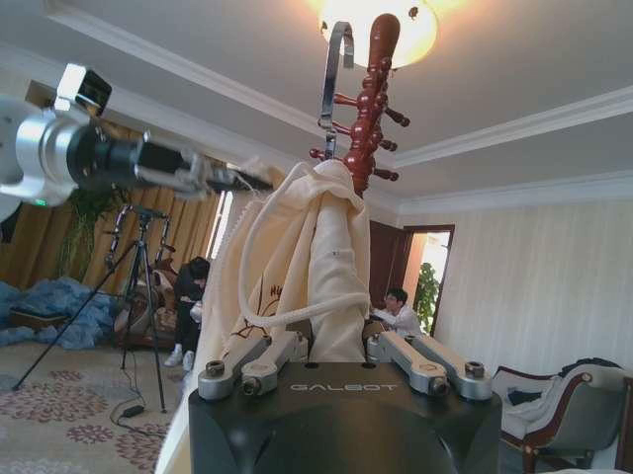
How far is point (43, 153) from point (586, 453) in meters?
3.726

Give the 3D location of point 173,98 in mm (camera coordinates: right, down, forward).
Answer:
(-1446, -1474, 3998)

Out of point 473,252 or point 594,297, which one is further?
point 473,252

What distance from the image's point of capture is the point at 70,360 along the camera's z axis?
2.939 metres

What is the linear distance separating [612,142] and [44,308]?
480.1cm

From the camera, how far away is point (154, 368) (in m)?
3.249

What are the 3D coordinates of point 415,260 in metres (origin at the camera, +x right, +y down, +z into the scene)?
(1.472, 0.293, 5.525)

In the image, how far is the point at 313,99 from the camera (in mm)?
3593

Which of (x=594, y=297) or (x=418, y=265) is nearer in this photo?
(x=594, y=297)

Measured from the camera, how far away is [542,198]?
387.9 cm

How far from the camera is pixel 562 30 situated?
208.9cm

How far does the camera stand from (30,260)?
155.21 inches

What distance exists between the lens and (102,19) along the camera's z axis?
3.067m

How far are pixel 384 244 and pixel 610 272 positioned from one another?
2.688 metres

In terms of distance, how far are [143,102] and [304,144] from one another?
1.813 m

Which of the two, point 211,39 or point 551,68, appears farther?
point 211,39

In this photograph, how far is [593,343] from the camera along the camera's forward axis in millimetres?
3150

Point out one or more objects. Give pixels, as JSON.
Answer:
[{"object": "garment", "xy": [316, 256]}]
